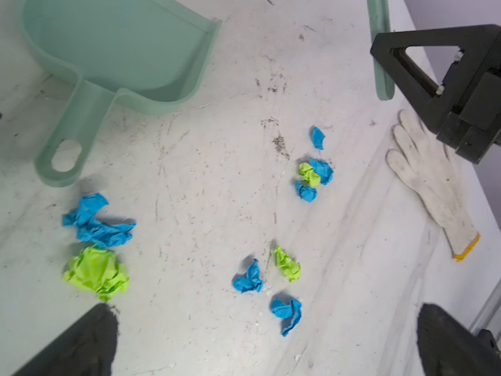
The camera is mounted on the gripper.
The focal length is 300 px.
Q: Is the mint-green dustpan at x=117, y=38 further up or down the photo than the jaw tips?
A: up
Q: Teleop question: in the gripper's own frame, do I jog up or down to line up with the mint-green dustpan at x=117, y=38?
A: up
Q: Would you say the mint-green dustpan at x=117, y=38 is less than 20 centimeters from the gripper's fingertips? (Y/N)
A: N
